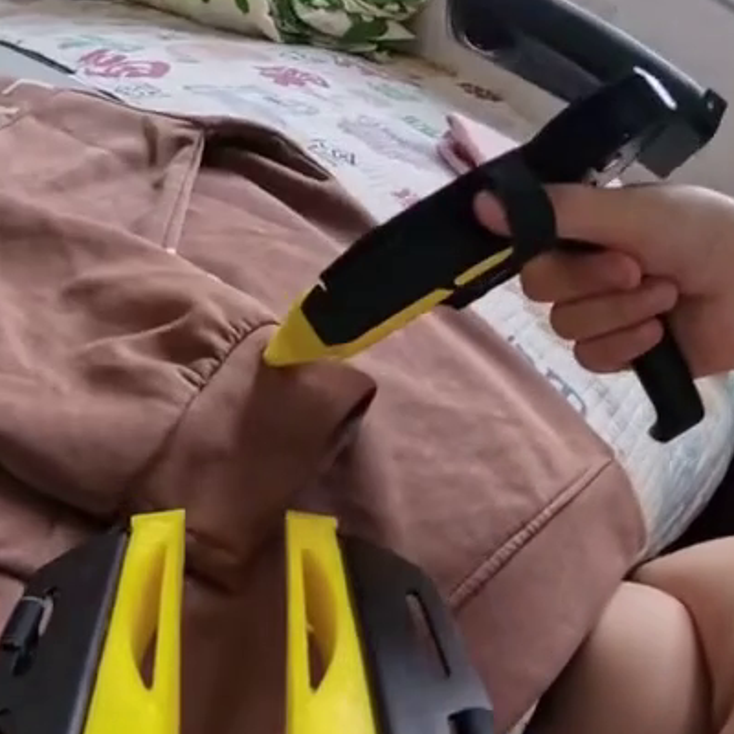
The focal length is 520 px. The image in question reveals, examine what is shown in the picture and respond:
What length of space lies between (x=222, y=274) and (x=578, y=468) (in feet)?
0.97

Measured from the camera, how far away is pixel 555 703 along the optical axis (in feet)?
0.89

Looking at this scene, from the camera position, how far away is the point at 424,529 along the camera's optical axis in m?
0.28

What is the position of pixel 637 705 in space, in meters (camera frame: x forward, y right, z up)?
(0.256, 0.182, -0.189)

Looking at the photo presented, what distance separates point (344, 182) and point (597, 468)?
1.427 ft

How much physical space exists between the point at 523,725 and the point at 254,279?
1.174 feet

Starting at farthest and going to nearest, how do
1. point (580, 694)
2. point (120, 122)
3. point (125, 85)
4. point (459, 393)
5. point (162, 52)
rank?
point (162, 52) → point (125, 85) → point (120, 122) → point (459, 393) → point (580, 694)

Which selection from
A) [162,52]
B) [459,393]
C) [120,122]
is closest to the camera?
[459,393]

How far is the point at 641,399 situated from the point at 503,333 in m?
0.18

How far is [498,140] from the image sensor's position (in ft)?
2.87

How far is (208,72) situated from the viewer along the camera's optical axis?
90.0 cm

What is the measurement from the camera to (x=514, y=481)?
0.33 meters

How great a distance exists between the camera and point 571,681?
278mm

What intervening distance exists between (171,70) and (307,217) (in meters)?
0.63

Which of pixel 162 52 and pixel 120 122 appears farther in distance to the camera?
pixel 162 52

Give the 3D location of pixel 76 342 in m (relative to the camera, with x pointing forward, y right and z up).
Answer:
(0.269, -0.164, 0.021)

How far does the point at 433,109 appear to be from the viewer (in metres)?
1.19

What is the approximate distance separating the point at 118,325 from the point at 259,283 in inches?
4.94

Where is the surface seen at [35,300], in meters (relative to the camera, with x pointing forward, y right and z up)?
(0.294, -0.209, 0.055)

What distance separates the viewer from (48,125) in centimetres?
47.8

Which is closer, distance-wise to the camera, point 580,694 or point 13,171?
point 580,694

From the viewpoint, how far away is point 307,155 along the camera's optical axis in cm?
53.2

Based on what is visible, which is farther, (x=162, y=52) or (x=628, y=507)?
(x=162, y=52)
